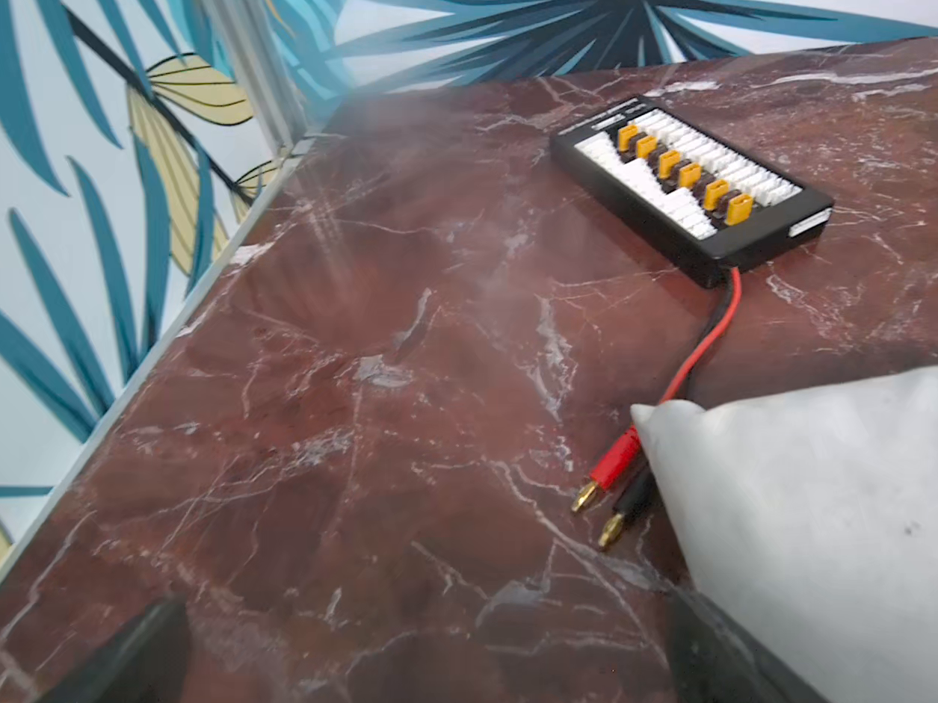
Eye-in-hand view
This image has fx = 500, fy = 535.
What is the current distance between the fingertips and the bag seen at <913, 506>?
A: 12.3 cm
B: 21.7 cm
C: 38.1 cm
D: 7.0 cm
A

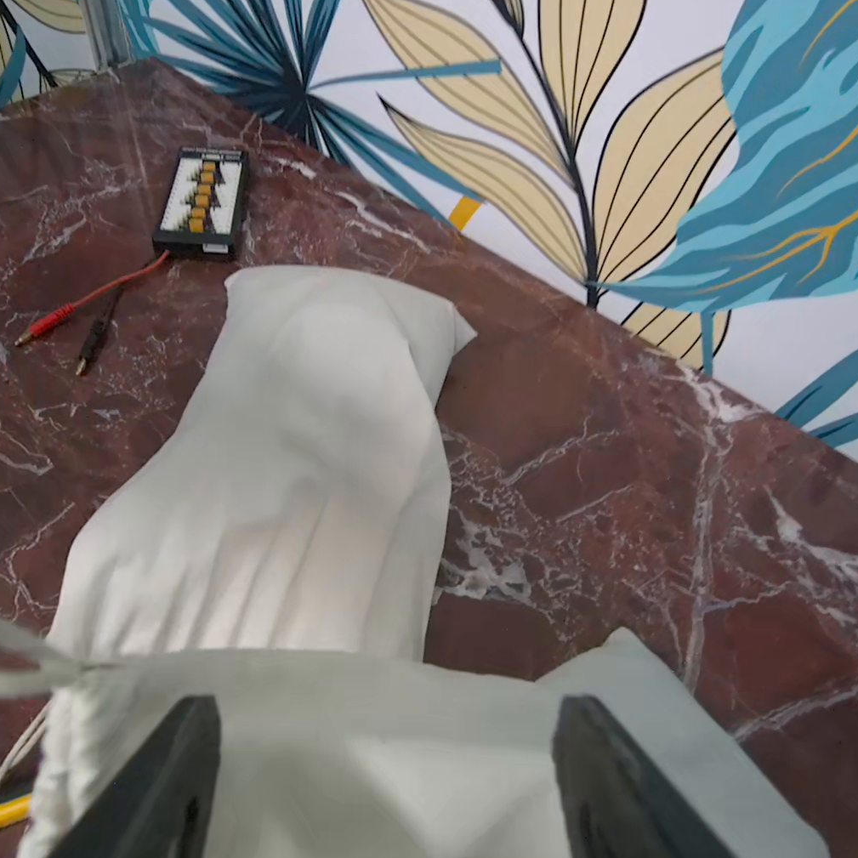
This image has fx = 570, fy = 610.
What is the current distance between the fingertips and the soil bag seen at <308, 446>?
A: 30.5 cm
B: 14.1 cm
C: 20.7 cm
C

